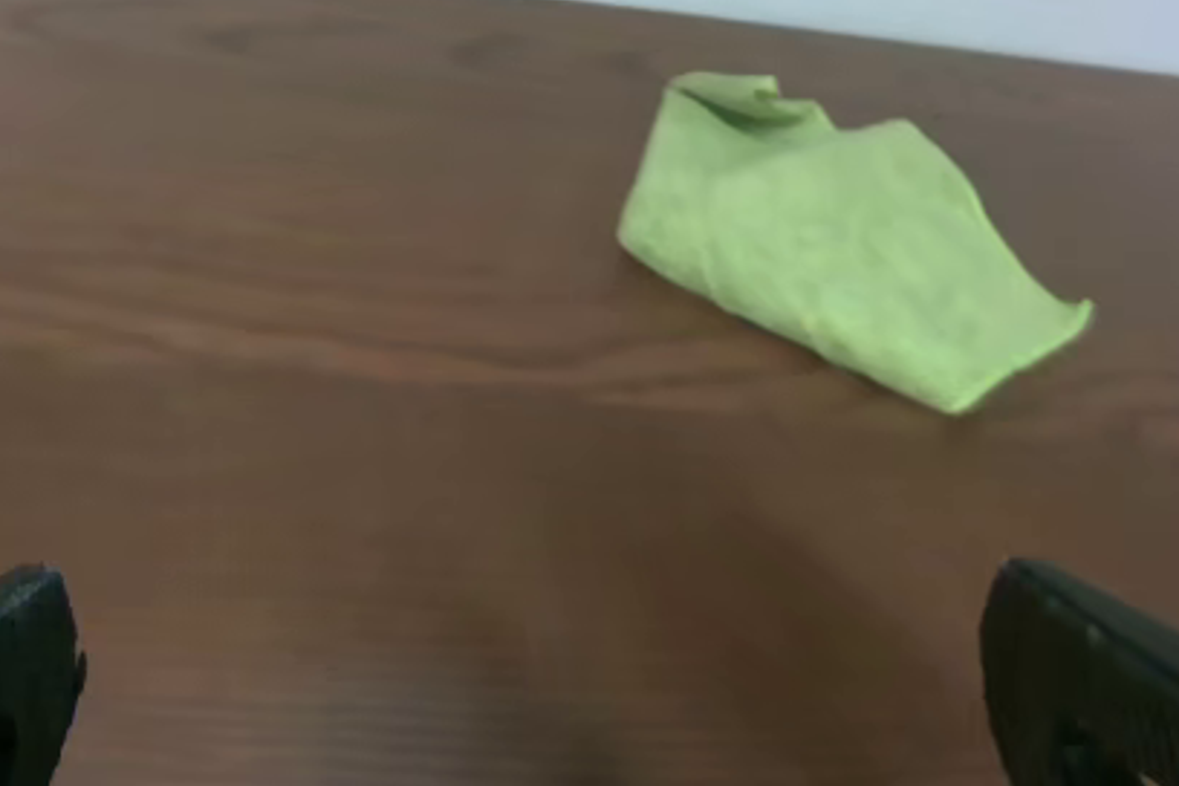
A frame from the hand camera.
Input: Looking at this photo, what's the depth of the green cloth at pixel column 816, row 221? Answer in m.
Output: 0.397 meters, roughly.
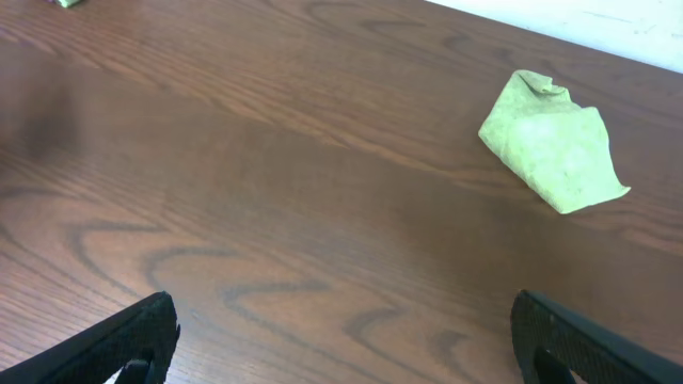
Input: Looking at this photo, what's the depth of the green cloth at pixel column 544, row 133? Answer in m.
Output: 0.459 meters, roughly.
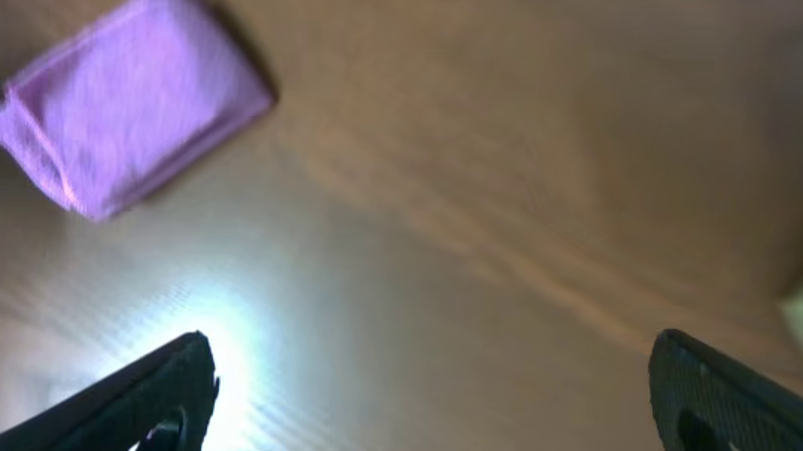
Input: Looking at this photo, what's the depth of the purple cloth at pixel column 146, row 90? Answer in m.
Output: 0.312 meters, roughly.
